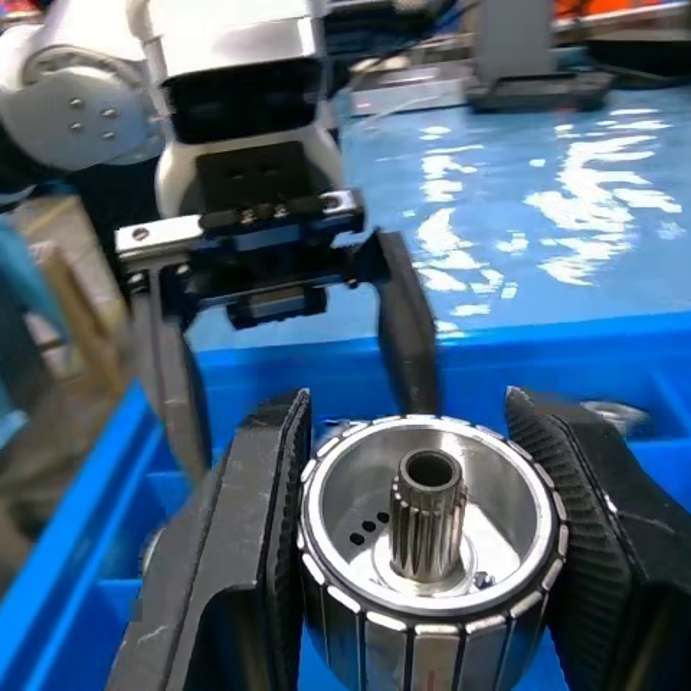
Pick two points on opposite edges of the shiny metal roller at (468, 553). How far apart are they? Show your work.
Actual size ≈ 3.2 cm
Endpoints: (300, 553), (565, 553)
Apparent size = 565 - 300 = 265 px
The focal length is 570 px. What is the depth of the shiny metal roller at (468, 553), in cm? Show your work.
Depth = focal length · actual size / apparent size = 570 · 3.2 / 265 = 6.9 cm
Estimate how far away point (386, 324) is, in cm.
17.5
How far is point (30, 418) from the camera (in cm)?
88.6
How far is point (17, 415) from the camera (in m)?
0.852
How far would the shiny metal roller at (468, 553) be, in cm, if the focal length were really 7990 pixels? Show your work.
Depth = focal length · actual size / apparent size = 7990 · 3.2 / 265 = 96.5 cm
